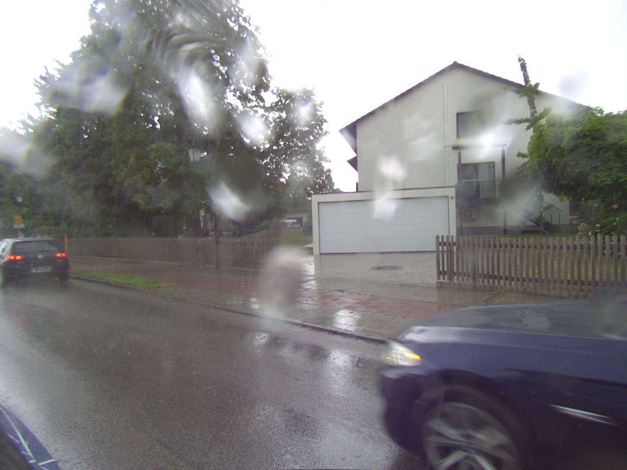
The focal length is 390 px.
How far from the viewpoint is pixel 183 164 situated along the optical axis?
18.1 metres

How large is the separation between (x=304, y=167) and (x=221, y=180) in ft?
13.4

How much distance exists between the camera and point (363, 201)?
54.4ft

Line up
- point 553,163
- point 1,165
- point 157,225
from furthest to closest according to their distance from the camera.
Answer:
point 1,165
point 157,225
point 553,163

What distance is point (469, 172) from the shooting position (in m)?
21.2

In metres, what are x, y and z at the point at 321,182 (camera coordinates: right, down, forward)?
(0.43, -2.68, 20.34)

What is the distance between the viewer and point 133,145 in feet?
56.4

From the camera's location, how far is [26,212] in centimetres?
3331

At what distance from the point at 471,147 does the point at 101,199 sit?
1949cm

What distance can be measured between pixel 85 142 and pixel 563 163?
2478 cm

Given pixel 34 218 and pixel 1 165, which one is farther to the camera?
pixel 1 165

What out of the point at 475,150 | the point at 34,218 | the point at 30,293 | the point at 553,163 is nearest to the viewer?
the point at 553,163

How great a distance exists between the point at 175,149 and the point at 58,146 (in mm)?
9126

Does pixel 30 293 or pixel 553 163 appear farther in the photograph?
pixel 30 293

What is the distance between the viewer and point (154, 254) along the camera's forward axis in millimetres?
17442

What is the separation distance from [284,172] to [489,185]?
1118cm

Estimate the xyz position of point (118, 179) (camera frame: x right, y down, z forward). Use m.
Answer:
(-8.60, -2.41, 17.54)

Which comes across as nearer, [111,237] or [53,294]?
[53,294]

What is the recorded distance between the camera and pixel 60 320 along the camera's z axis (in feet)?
23.6

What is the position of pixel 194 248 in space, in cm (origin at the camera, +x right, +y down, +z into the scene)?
(-459, 52, 1525)

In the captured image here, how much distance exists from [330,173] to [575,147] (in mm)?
11565

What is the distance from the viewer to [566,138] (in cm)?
998

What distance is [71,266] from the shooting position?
11915 millimetres
